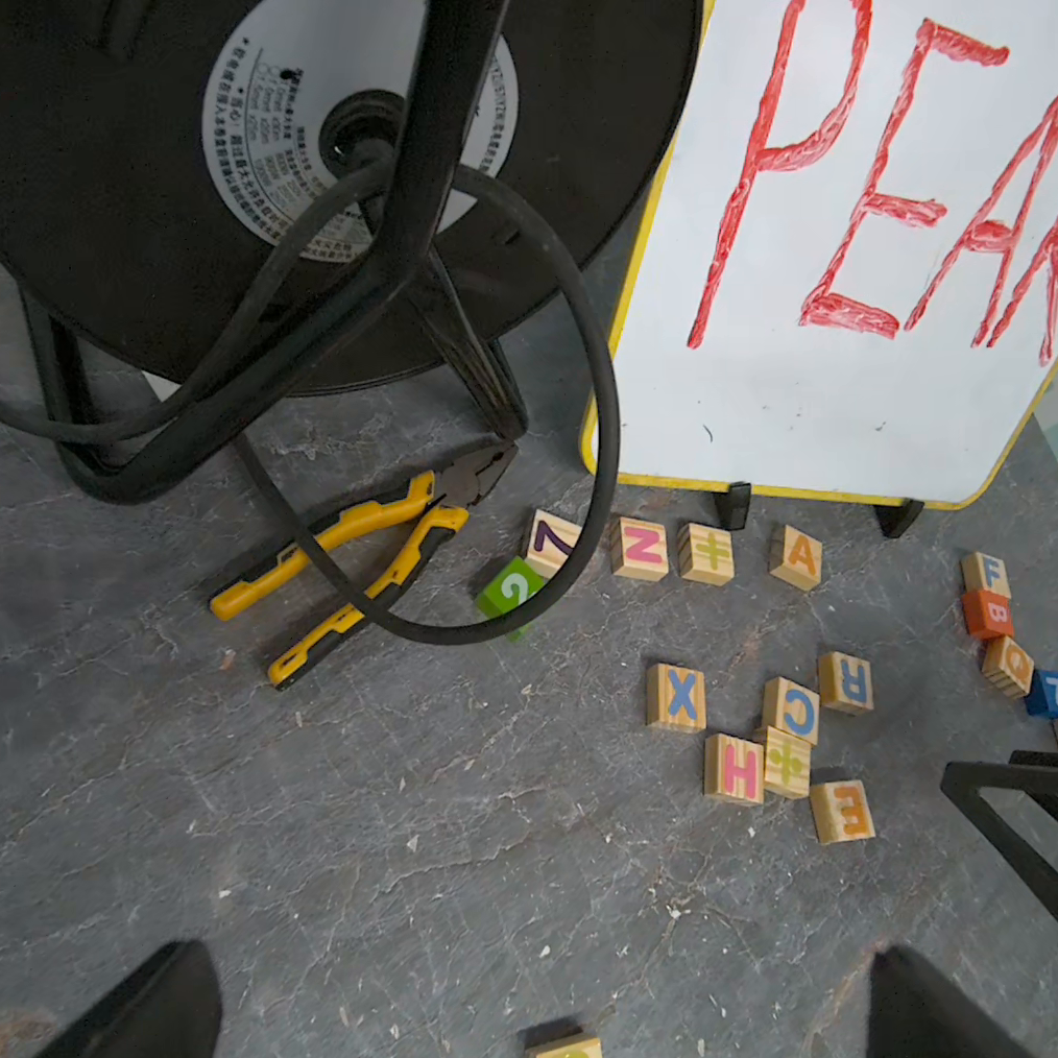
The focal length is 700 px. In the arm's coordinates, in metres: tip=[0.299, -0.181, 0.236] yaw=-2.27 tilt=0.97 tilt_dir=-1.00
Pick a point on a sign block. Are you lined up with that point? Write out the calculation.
Sign block: pixel (843, 672)
Where the gripper would land if it went straight down: (324, 956)
Gap right in the picture: about 0.290 m
Gap up in the picture: about 0.143 m
Picture right, in the arm's axes = (cos(yaw), sin(yaw)) = (cos(-2.27), sin(-2.27)) = (-0.644, -0.765)
Picture up, in the arm's axes = (-sin(yaw), cos(yaw)) = (0.765, -0.644)
Move = gap right * picture right + gap up * picture up = 0.290 * (-0.644, -0.765) + 0.143 * (0.765, -0.644) = (-0.077, -0.314) m
Goal = tip + move = (0.299, -0.181) + (-0.077, -0.314) = (0.222, -0.495) m
Length of the move = sqrt((-0.077)^2 + (-0.314)^2) = 0.323 m
Lined up (within 0.02 m)? 0.323 >= 0.02, so no
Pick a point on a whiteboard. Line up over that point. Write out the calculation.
Whiteboard: pixel (822, 393)
Where the gripper would land if it went straight down: (324, 956)
Gap right in the picture: about 0.246 m
Gap up in the picture: about 0.280 m
Picture right, in the arm's axes = (cos(yaw), sin(yaw)) = (cos(-2.27), sin(-2.27)) = (-0.644, -0.765)
Picture up, in the arm's axes = (-sin(yaw), cos(yaw)) = (0.765, -0.644)
Move = gap right * picture right + gap up * picture up = 0.246 * (-0.644, -0.765) + 0.280 * (0.765, -0.644) = (0.056, -0.369) m
Goal = tip + move = (0.299, -0.181) + (0.056, -0.369) = (0.355, -0.550) m
Length of the move = sqrt(0.056^2 + (-0.369)^2) = 0.373 m
Lined up before moving (within 0.02 m)? 0.373 >= 0.02, so no
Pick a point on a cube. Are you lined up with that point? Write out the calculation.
Cube: pixel (788, 698)
Where the gripper would land if it went straight down: (324, 956)
Gap right in the picture: about 0.243 m
Gap up in the picture: about 0.122 m
Picture right, in the arm's axes = (cos(yaw), sin(yaw)) = (cos(-2.27), sin(-2.27)) = (-0.644, -0.765)
Picture up, in the arm's axes = (-sin(yaw), cos(yaw)) = (0.765, -0.644)
Move = gap right * picture right + gap up * picture up = 0.243 * (-0.644, -0.765) + 0.122 * (0.765, -0.644) = (-0.063, -0.264) m
Goal = tip + move = (0.299, -0.181) + (-0.063, -0.264) = (0.236, -0.445) m
Length of the move = sqrt((-0.063)^2 + (-0.264)^2) = 0.271 m
Lined up (within 0.02 m)? 0.271 >= 0.02, so no
